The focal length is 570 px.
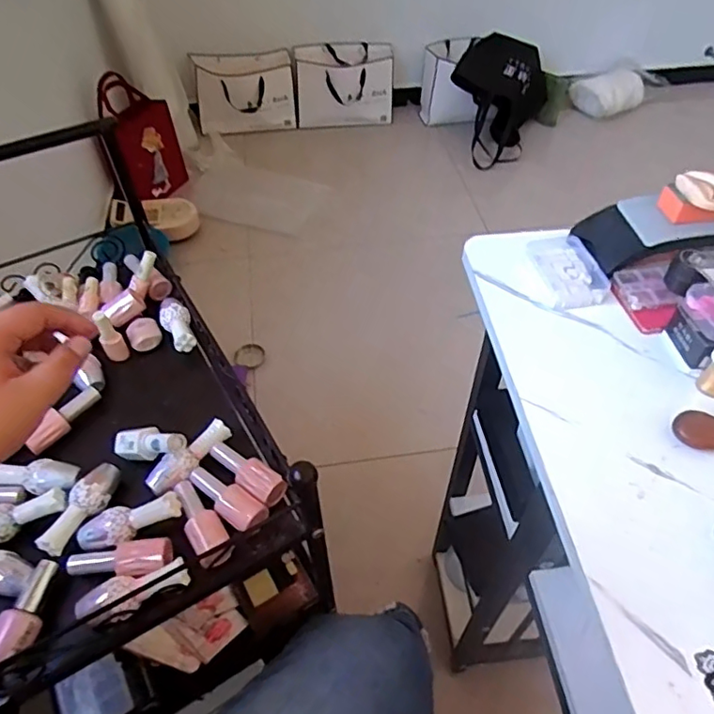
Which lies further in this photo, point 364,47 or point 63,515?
point 364,47

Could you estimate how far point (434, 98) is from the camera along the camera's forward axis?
2.171 m

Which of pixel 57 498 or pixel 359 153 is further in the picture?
pixel 359 153

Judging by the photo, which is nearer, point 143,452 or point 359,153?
point 143,452

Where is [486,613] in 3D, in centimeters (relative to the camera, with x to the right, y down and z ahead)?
(18.5, 36.7, 80.8)

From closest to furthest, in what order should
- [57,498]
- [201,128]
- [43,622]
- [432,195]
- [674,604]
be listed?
[674,604] → [43,622] → [57,498] → [432,195] → [201,128]

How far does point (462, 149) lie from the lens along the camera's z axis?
213.9 cm

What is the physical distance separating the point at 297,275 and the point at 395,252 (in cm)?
29.9

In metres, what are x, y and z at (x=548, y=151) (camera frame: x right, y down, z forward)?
(0.743, -0.797, 2.196)

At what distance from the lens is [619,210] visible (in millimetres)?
595

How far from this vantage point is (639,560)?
0.410 m

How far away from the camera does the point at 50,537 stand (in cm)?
50.3

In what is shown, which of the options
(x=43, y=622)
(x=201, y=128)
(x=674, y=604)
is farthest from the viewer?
(x=201, y=128)

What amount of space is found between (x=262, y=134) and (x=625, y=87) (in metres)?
1.436

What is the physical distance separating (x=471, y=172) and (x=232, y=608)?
1.767 m

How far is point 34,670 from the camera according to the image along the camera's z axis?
0.449m

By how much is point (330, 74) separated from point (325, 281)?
90.9 centimetres

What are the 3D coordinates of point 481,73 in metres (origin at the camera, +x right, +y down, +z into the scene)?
(0.442, -1.006, 2.008)

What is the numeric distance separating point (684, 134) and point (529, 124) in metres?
0.664

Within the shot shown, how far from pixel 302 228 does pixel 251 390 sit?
59.7 cm

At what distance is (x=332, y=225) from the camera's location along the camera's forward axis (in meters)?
1.760

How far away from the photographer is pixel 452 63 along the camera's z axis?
2.148 metres

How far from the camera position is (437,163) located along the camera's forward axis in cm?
207.2
